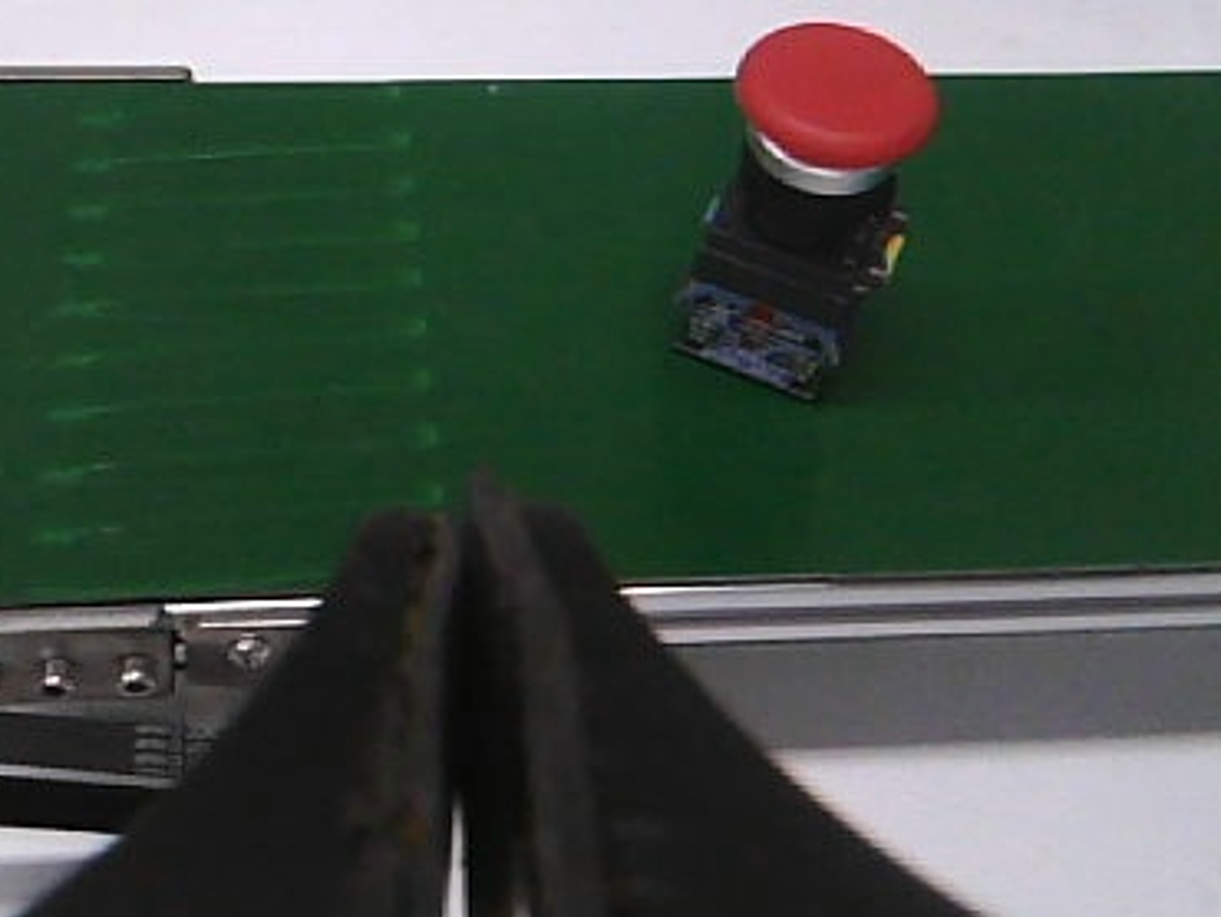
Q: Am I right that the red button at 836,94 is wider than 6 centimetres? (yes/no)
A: no
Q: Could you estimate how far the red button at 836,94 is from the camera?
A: 30.7 centimetres
